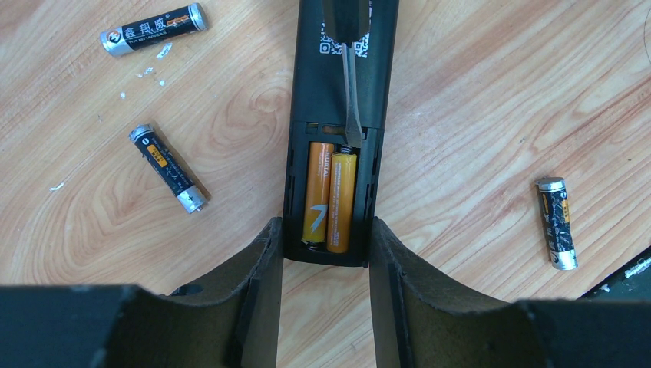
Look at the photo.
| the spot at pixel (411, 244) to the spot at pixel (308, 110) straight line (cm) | 7.7 |
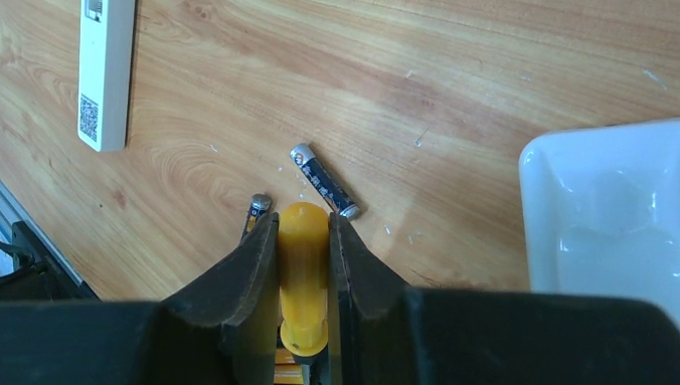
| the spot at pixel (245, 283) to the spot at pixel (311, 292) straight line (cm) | 5.2 |
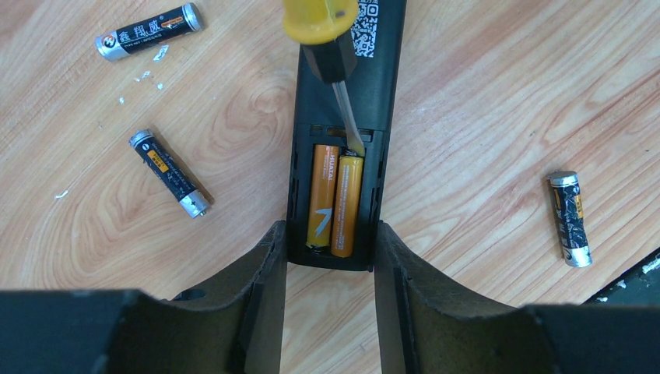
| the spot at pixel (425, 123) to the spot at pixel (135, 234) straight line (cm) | 14.0 |
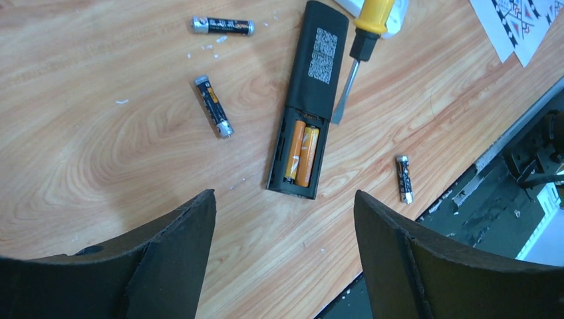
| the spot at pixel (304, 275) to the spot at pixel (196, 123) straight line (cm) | 13.5 |
